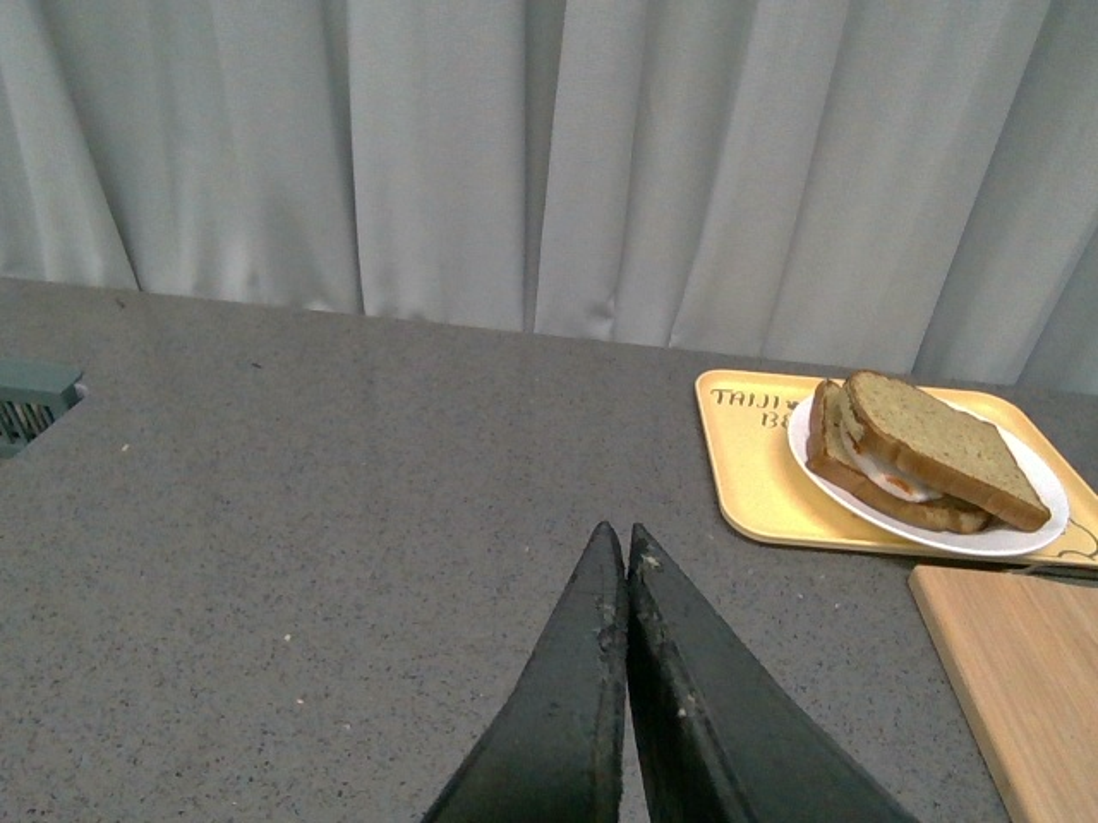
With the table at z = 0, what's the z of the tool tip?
26.4 cm.

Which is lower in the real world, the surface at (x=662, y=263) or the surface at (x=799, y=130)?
The surface at (x=662, y=263).

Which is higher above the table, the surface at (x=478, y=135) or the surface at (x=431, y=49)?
The surface at (x=431, y=49).

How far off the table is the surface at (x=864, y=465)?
5.1 cm.

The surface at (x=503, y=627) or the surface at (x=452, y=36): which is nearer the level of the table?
The surface at (x=503, y=627).

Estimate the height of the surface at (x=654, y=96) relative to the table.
24.3 cm.

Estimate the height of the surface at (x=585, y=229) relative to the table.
12.3 cm.

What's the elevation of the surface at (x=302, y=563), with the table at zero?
0.0 cm.

